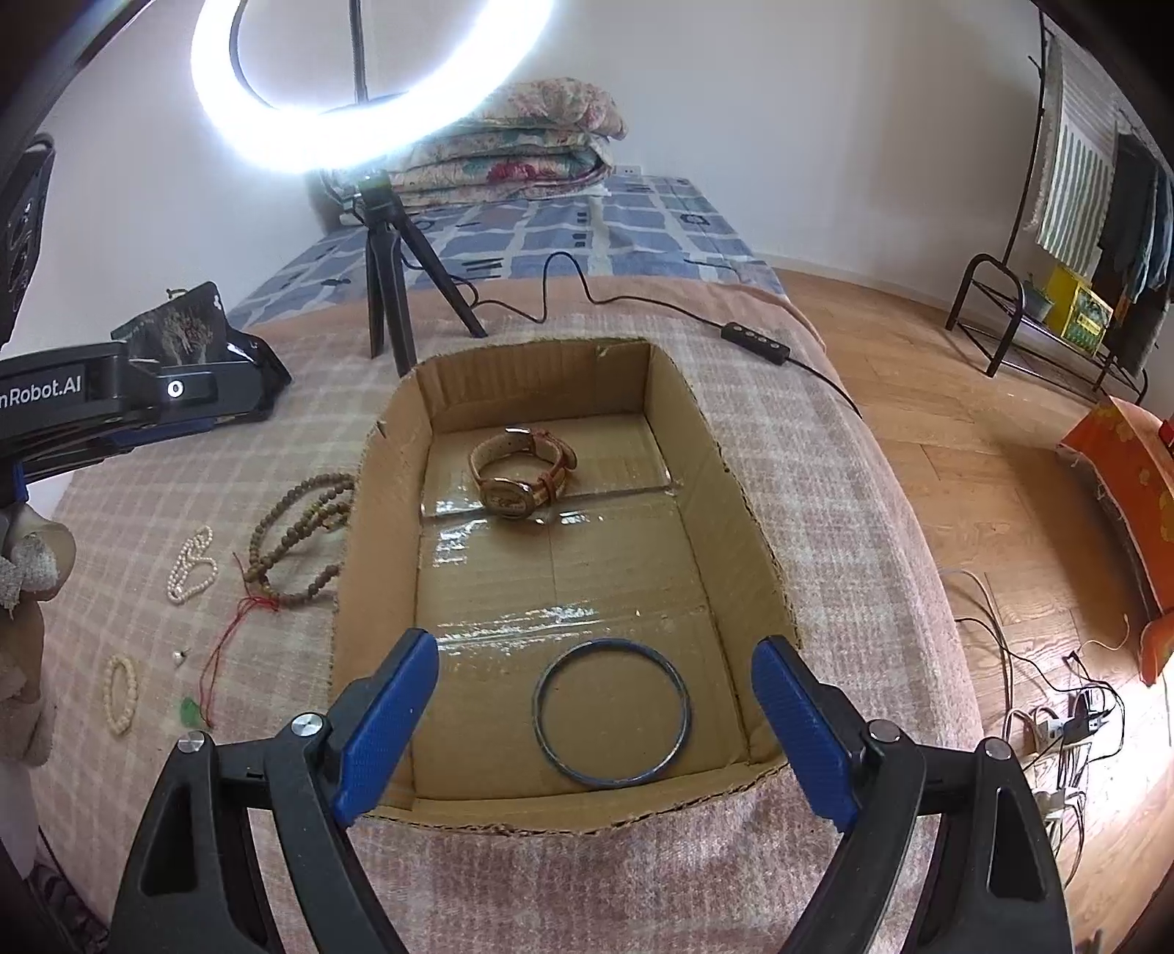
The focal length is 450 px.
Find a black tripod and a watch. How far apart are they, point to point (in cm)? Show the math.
Black tripod: pixel (381, 210), depth ~ 25.7 cm
Watch: pixel (511, 498), depth ~ 25.0 cm
Offset in the image plane ~ 24.7 cm
Depth offset = 25.7 - 25.0 = 0.7 cm
Total distance = sqrt(offset in the image plane**2 + depth offset**2) = sqrt(24.7**2 + 0.7**2) = 24.7 cm
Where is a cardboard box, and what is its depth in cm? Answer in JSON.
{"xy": [650, 548], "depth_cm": 24.8}
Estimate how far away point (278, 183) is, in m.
0.647
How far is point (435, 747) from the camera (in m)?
0.178
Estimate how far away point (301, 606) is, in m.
0.226
